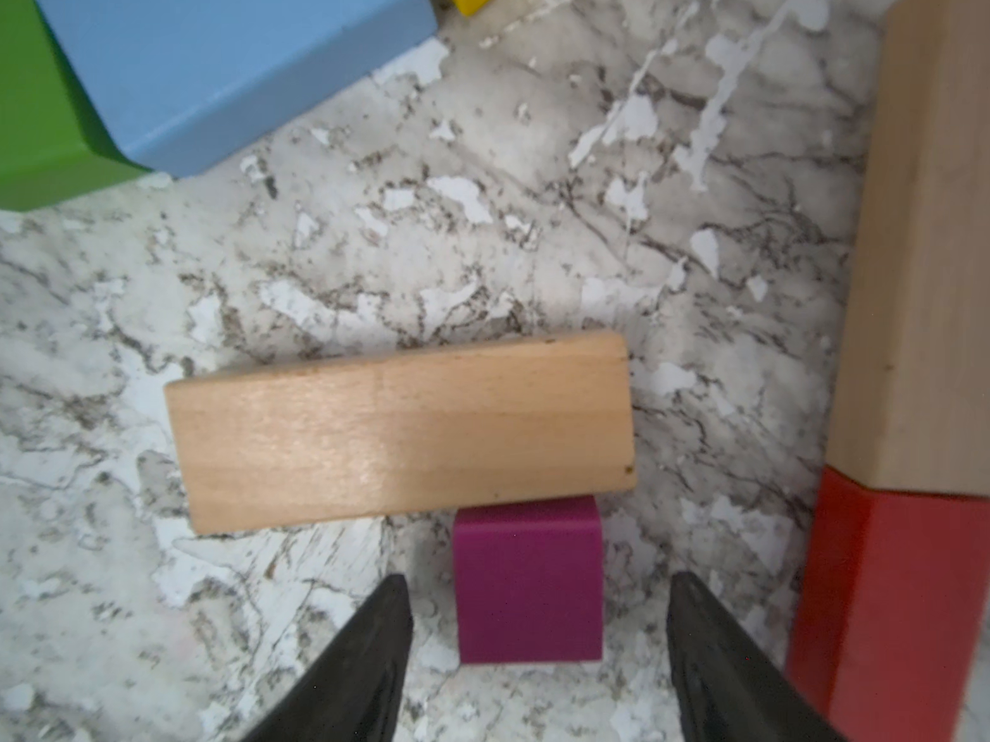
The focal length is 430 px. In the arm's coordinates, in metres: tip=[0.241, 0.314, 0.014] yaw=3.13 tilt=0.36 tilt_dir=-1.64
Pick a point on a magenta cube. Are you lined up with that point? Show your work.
Magenta cube: pixel (528, 613)
Spot straight below the gripper: (530, 602)
Gap right in the picture ≈ 0.000 m
Gap up in the picture ≈ 0.003 m
Picture right, in the arm's axes = (cos(yaw), sin(yaw)) = (cos(3.13), sin(3.13)) = (-1.000, 0.012)
Picture up, in the arm's axes = (-sin(yaw), cos(yaw)) = (-0.012, -1.000)
Move = gap right × picture right + gap up × picture up = 0.000 × (-1.000, 0.012) + 0.003 × (-0.012, -1.000) = (0.000, -0.003) m
Goal = tip + move = (0.241, 0.314) + (0.000, -0.003) = (0.241, 0.311) m
Length of the move = √(0.000² + (-0.003)²) = 0.003 m
Lined up (within 0.02 m)? 0.003 < 0.02, so yes
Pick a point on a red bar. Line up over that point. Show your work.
Red bar: pixel (890, 599)
Spot straight below the gripper: (530, 602)
Gap right in the picture ≈ 0.074 m
Gap up in the picture ≈ 0.006 m
Picture right, in the arm's axes = (cos(yaw), sin(yaw)) = (cos(3.13), sin(3.13)) = (-1.000, 0.012)
Picture up, in the arm's axes = (-sin(yaw), cos(yaw)) = (-0.012, -1.000)
Move = gap right × picture right + gap up × picture up = 0.074 × (-1.000, 0.012) + 0.006 × (-0.012, -1.000) = (-0.074, -0.005) m
Goal = tip + move = (0.241, 0.314) + (-0.074, -0.005) = (0.167, 0.309) m
Length of the move = √((-0.074)² + (-0.005)²) = 0.074 m
Lined up before the move (within 0.02 m)? 0.074 ≥ 0.02, so no
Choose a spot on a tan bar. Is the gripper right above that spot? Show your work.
Tan bar: pixel (401, 429)
Spot straight below the gripper: (530, 602)
Gap right in the picture ≈ -0.024 m
Gap up in the picture ≈ 0.040 m
Picture right, in the arm's axes = (cos(yaw), sin(yaw)) = (cos(3.13), sin(3.13)) = (-1.000, 0.012)
Picture up, in the arm's axes = (-sin(yaw), cos(yaw)) = (-0.012, -1.000)
Move = gap right × picture right + gap up × picture up = -0.024 × (-1.000, 0.012) + 0.040 × (-0.012, -1.000) = (0.024, -0.040) m
Goal = tip + move = (0.241, 0.314) + (0.024, -0.040) = (0.265, 0.274) m
Length of the move = √(0.024² + (-0.040)²) = 0.047 m
Lined up (within 0.02 m)? 0.047 ≥ 0.02, so no
